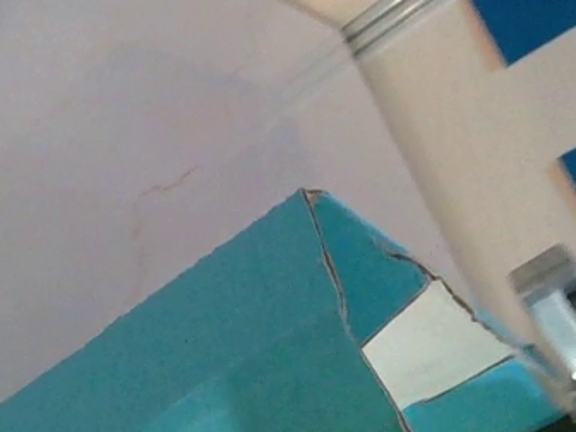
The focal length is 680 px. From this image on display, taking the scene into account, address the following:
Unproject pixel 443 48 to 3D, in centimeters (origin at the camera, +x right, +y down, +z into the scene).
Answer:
(17.1, -18.7, 80.2)

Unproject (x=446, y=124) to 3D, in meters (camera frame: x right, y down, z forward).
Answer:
(0.174, -0.102, 0.796)

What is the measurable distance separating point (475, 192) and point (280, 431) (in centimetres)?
70.4

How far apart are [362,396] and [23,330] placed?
7.09 inches

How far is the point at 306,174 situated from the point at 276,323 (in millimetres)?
427

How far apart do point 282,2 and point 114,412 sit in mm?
622

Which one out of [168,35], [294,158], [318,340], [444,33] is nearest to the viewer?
[318,340]

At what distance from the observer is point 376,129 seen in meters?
0.729

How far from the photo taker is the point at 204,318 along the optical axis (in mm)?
119

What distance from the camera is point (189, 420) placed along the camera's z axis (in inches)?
4.14

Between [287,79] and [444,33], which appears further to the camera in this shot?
[444,33]

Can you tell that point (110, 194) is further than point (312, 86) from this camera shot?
No

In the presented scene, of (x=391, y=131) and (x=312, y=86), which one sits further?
(x=391, y=131)

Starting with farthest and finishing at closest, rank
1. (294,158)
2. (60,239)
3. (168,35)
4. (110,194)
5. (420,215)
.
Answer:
(420,215)
(294,158)
(168,35)
(110,194)
(60,239)

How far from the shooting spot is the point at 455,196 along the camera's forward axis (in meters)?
0.785

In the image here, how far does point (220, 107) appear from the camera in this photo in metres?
0.468

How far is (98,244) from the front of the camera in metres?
0.301

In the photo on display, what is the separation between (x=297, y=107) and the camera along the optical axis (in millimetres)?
584

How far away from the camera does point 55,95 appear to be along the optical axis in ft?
1.076

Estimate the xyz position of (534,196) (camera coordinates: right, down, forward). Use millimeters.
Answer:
(253, -19, 749)

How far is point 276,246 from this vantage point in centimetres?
12.2

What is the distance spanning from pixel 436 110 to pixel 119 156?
0.528 metres

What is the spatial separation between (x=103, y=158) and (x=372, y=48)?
0.557 metres
